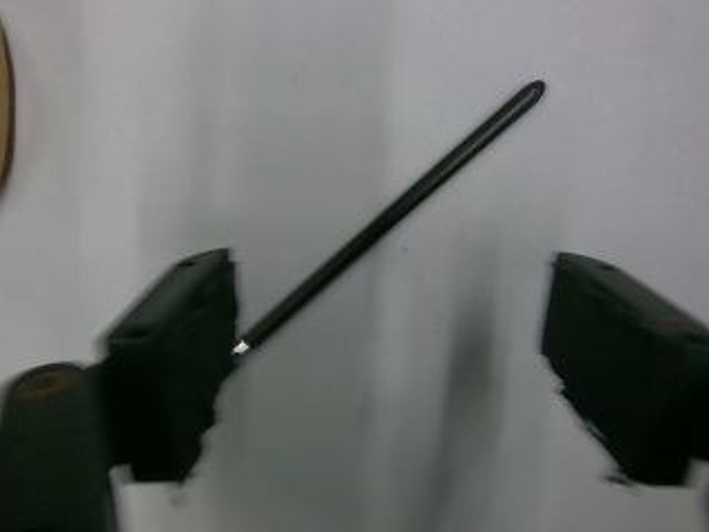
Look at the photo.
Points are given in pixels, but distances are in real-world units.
Distance from the spot at pixel (153,422) to the spot at pixel (435,240)? Roughly is fine. Reply in plain English.
The distance separating the spot at pixel (435,240) and the spot at pixel (153,422) is roughly 9 centimeters.
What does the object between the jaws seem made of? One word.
Plastic
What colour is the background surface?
Light grey
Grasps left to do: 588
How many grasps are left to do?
There are 588 grasps left to do.
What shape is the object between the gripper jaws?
Long, thin and straight
Please determine how far apart the spot at pixel (211,145) and the black stick at pixel (391,218) are. Roughly is fine. Reply in plain English.
The segment joining the spot at pixel (211,145) and the black stick at pixel (391,218) has a length of 6 centimeters.
Tell me if the black stick at pixel (391,218) is beyond 30 centimeters from the camera. True or false?
False
Estimate how far the spot at pixel (185,278) lies from the spot at pixel (530,326) in the physical scene. Roughly is fine. Reply in plain English.
The spot at pixel (530,326) and the spot at pixel (185,278) are 10 centimeters apart.
